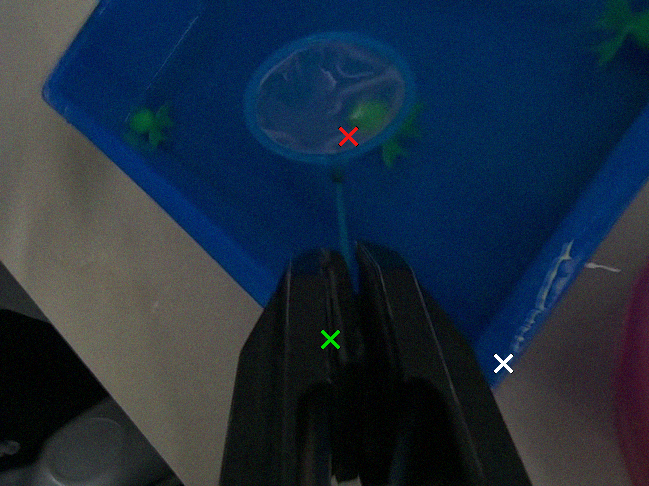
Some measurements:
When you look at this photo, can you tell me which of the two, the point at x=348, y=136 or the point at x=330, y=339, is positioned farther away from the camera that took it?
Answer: the point at x=348, y=136
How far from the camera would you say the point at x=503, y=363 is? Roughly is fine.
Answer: around 11 cm
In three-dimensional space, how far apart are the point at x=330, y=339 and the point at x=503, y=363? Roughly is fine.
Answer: around 7 cm
